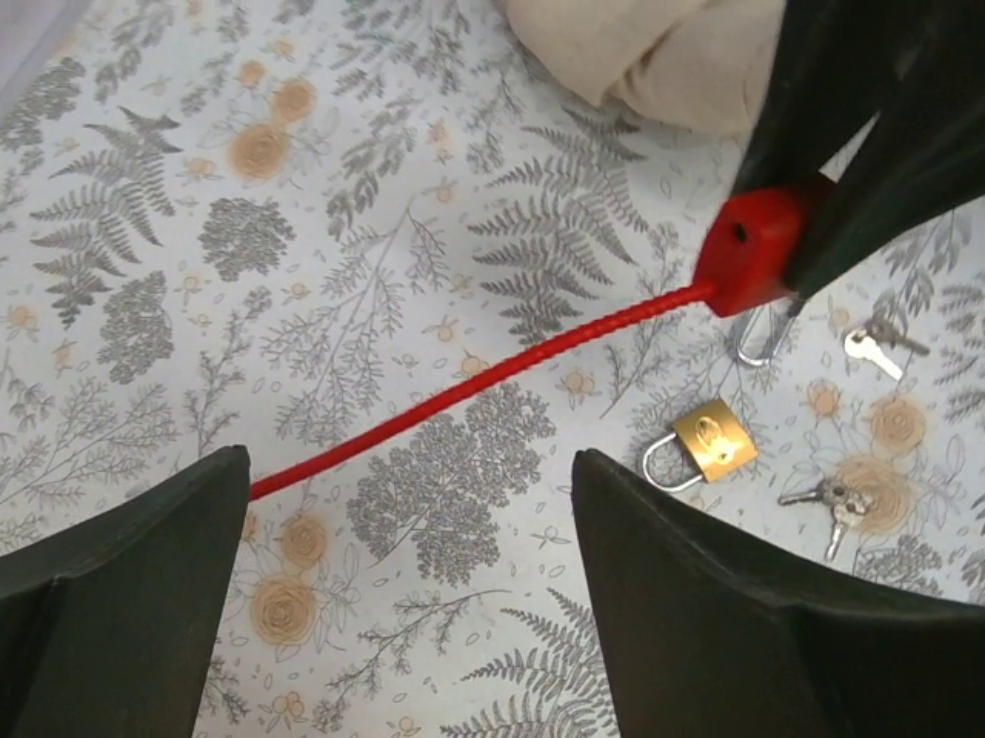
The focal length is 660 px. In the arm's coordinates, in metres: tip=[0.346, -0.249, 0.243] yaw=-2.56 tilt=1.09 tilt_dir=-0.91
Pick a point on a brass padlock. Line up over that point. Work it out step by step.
Brass padlock: pixel (714, 438)
Spot straight below the gripper: (472, 496)
Offset right in the picture ≈ 0.131 m
Offset up in the picture ≈ 0.030 m
Picture right, in the arm's axes = (cos(yaw), sin(yaw)) = (cos(-2.56), sin(-2.56)) = (-0.836, -0.549)
Picture up, in the arm's axes = (-sin(yaw), cos(yaw)) = (0.549, -0.836)
Move = offset right × picture right + offset up × picture up = 0.131 × (-0.836, -0.549) + 0.030 × (0.549, -0.836) = (-0.093, -0.097) m
New position = tip + move = (0.346, -0.249) + (-0.093, -0.097) = (0.253, -0.346) m
Distance to move = √((-0.093)² + (-0.097)²) = 0.134 m
Lined up before the move (within 0.02 m)? 0.134 ≥ 0.02, so no
